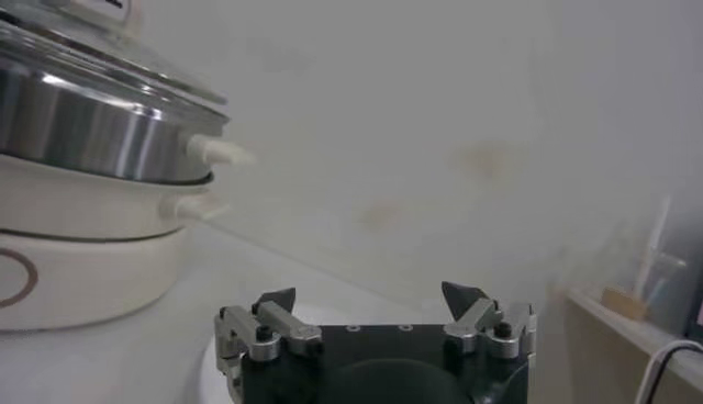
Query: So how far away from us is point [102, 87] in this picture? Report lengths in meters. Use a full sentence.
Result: Point [102, 87] appears at a camera distance of 0.266 m.
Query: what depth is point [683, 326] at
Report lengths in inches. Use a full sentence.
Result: The camera is separated from point [683, 326] by 24.2 in.
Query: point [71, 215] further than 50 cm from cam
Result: Nope
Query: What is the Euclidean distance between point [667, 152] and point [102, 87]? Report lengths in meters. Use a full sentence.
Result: A straight line from point [667, 152] to point [102, 87] would be 0.851 m long.
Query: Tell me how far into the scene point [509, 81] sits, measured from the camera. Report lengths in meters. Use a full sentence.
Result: The distance from the camera to point [509, 81] is 0.643 m.
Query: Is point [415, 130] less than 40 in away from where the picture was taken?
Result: Yep
